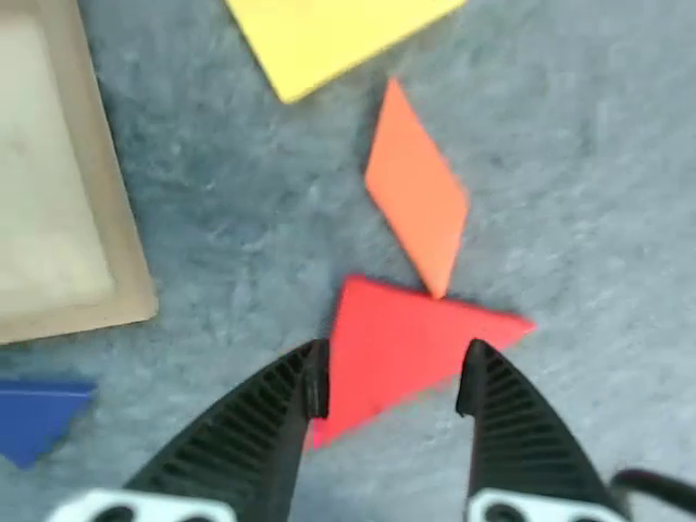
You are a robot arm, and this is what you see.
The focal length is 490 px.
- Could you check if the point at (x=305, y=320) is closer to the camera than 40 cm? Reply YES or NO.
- YES.
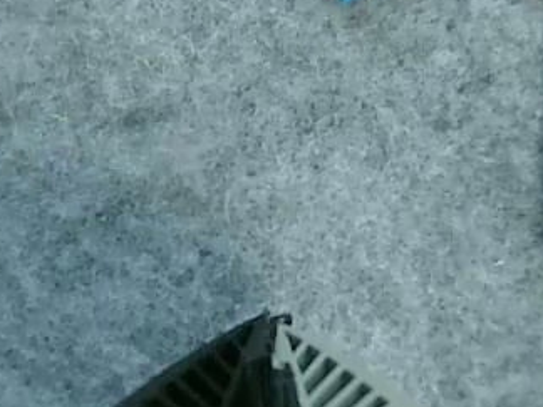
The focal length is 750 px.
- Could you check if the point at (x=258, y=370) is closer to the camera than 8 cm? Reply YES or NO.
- NO.
